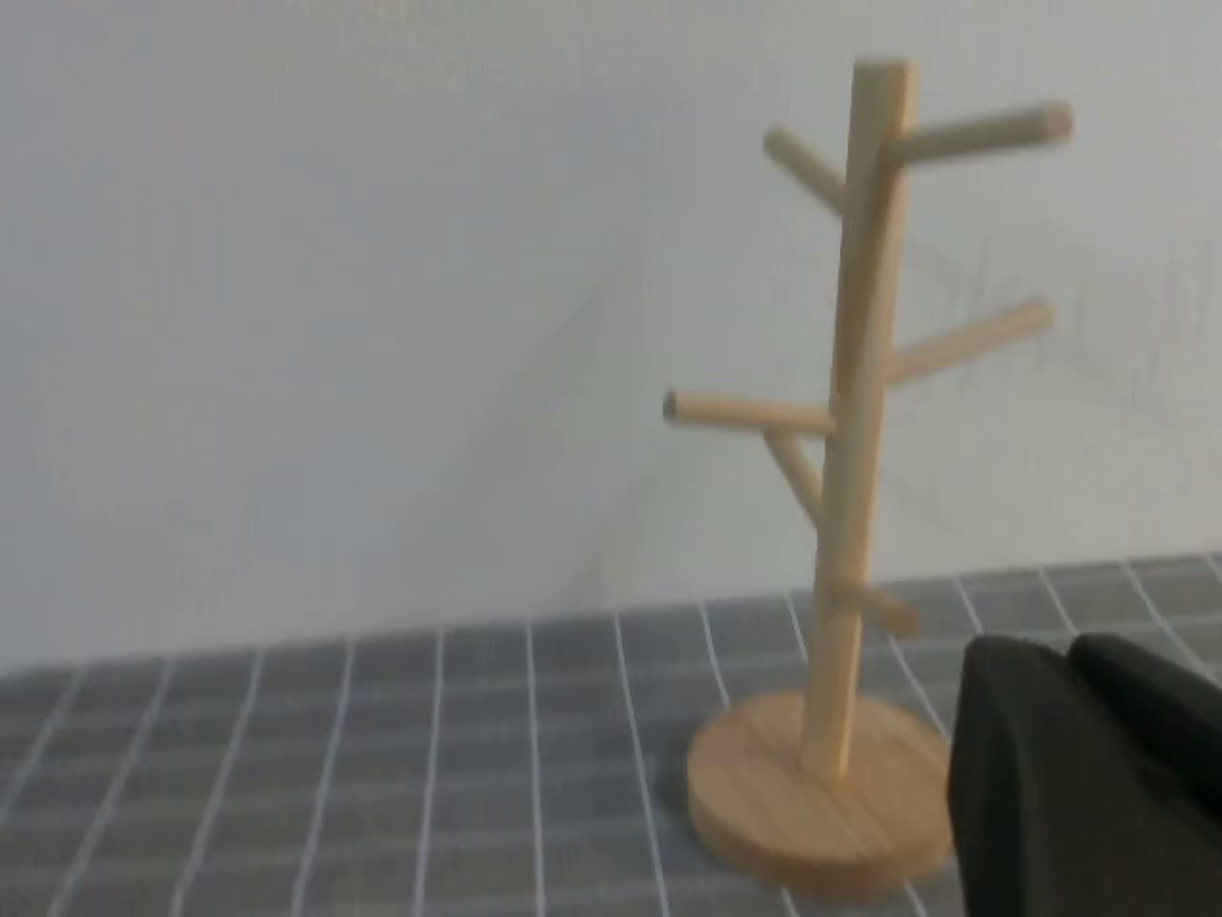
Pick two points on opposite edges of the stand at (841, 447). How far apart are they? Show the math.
True size ≈ 30.3 cm
Endpoints: (759, 874), (912, 79)
Size in pixels = √((912 − 759)² + (874 − 79)²) = 810 px
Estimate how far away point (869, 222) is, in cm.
39.9
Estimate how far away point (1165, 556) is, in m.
0.680
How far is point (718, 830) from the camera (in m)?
0.474
